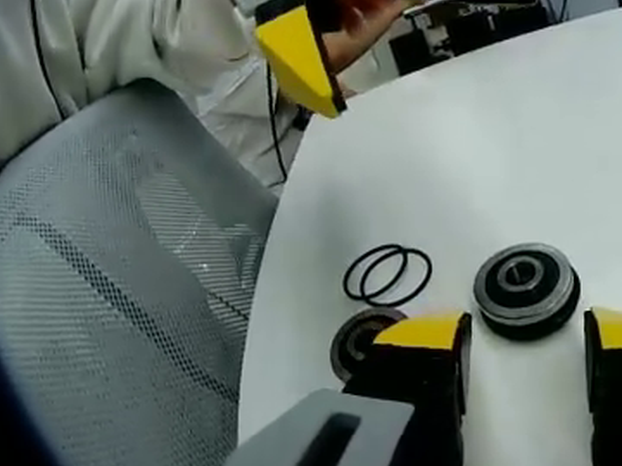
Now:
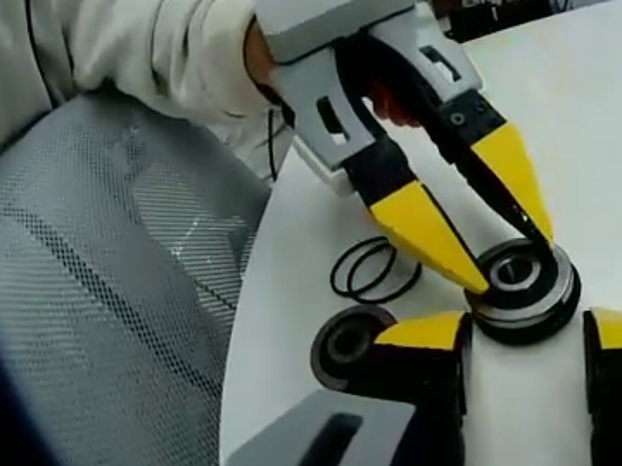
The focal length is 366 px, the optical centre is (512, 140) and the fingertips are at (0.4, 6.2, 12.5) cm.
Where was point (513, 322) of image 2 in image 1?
[516, 320]
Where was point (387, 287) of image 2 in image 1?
[400, 290]
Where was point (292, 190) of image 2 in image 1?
[301, 195]
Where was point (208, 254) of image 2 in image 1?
[217, 260]
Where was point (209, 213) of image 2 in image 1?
[217, 219]
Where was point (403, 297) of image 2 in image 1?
[415, 300]
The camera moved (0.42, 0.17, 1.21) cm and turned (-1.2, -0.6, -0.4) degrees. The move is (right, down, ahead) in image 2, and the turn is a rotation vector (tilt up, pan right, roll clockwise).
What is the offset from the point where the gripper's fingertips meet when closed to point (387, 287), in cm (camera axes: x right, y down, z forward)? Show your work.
In image 1: (400, 290)
Lens distortion: large, but it has little effect on this depth
Without the rotation = (400, 290) rotated by (1.2, 0.6, 0.4) degrees = (404, 280)
Disparity in x = 404 − 387 = 17 px
Pixels from centre = 404 − 512 = -108 px
Depth = (focal length × move right − pixels from centre × move ahead) / disparity = (366 × 0.42 − (-108) × 1.21) / 17 = (153.72 − (-130.68)) / 17 = 284.4 / 17 = 16.7 cm
Right of the camera ≈ -6.4 cm
Down from the camera ≈ 7.5 cm
Offset = (right, down, depth) − fingertips = (-6.4, 7.5, 16.7) − (0.4, 6.2, 12.5) = (-6.8, 1.3, 4.2) cm
Between the fingers? no
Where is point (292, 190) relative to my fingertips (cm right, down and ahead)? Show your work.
In image 1: (301, 195)
Lens distortion: too large to triangulate
Estimated depth ≈ 27.6 cm
Right of the camera ≈ -19.2 cm
Down from the camera ≈ 4.4 cm
Offset = (right, down, depth) − fingertips = (-19.2, 4.4, 27.6) − (0.4, 6.2, 12.5) = (-19.6, -1.8, 15.1) cm
Between the fingers? no
